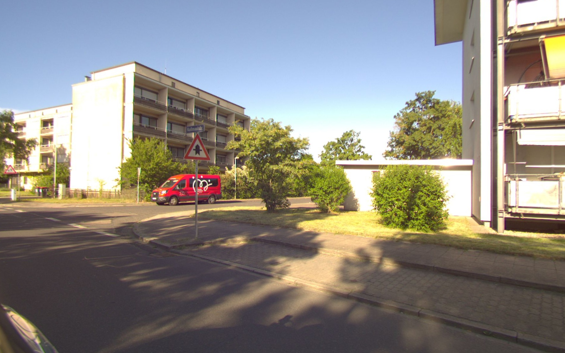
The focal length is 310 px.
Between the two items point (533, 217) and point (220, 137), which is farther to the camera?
point (220, 137)

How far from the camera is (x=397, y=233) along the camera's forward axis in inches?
349

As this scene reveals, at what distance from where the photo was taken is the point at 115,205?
2351 cm

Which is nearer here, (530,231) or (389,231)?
(389,231)

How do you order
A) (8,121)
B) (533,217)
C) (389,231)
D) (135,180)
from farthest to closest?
1. (8,121)
2. (135,180)
3. (533,217)
4. (389,231)

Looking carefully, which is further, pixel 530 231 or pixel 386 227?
pixel 530 231

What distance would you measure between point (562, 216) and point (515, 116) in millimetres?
3173

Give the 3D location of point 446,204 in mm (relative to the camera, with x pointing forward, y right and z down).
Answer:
(9405, 4919, 810)

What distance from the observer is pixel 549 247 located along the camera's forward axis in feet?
23.0

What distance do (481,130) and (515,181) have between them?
8.80 feet

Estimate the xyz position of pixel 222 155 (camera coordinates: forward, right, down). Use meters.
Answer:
(44.22, -8.63, -2.90)

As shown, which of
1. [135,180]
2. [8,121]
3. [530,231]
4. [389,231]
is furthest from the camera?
[8,121]

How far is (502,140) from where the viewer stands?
1014 cm

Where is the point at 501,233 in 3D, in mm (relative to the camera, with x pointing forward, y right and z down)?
(10005, 6950, 1767)

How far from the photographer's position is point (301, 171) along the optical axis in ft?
46.3

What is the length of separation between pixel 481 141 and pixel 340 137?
40.5 metres

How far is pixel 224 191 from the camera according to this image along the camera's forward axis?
1305 inches

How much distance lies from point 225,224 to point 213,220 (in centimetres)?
133

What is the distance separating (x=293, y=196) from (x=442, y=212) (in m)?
7.40

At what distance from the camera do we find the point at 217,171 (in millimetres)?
41621

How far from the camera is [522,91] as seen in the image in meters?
9.69

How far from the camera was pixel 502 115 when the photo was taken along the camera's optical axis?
1137cm

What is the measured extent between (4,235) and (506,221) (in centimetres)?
1661
